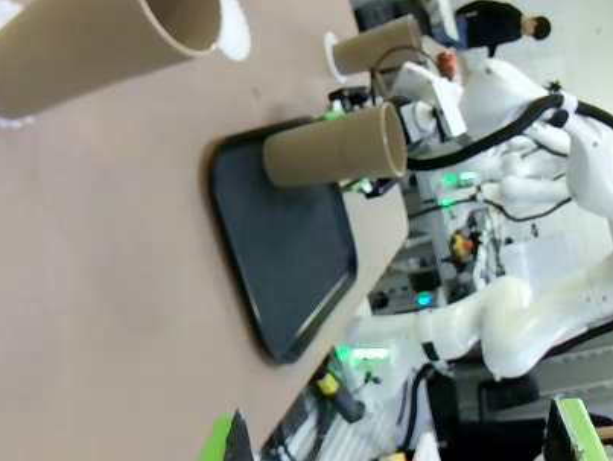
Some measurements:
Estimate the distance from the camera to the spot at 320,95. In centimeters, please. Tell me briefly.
The spot at 320,95 sits 89.9 cm from the camera.
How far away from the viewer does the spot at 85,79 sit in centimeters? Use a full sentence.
The z-distance from the camera to the spot at 85,79 is 30.1 cm.
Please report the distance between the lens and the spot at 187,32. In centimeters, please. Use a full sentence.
The camera is separated from the spot at 187,32 by 31.8 cm.
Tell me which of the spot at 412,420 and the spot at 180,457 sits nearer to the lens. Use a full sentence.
From the camera's viewpoint, the closer of the spot at 412,420 and the spot at 180,457 is the spot at 180,457.
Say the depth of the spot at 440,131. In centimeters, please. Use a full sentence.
In camera coordinates, the spot at 440,131 has a depth of 71.4 cm.
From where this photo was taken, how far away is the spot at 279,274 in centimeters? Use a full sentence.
Seen from the camera, the spot at 279,274 lies at a depth of 65.5 cm.
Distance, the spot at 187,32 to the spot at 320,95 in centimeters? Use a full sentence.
A straight line from the spot at 187,32 to the spot at 320,95 would be 59.8 cm long.
